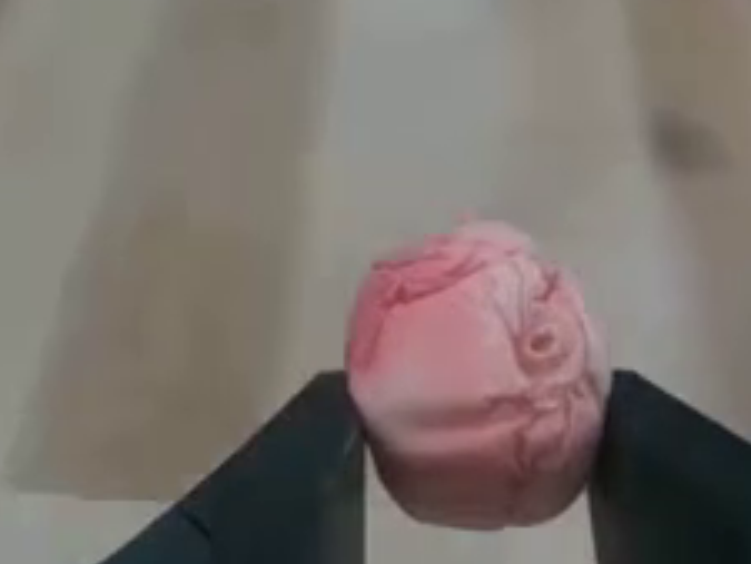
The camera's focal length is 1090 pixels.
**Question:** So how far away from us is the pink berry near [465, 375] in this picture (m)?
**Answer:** It's roughly 0.093 meters from the lens.

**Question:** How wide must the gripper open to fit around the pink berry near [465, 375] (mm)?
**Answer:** About 23 millimeters across.

